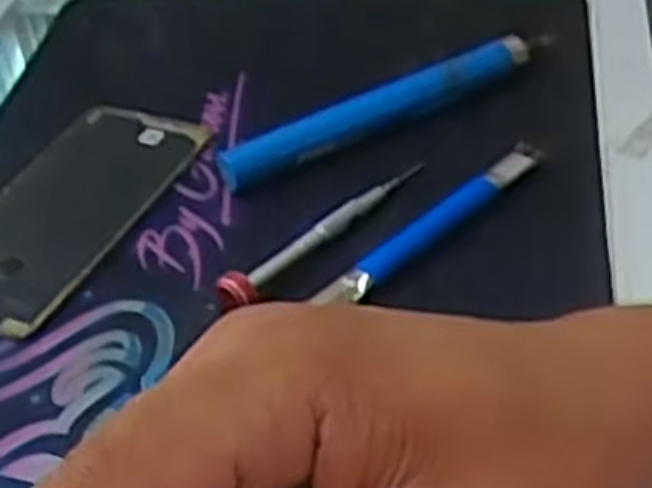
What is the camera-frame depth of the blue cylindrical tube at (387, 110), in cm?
50.8
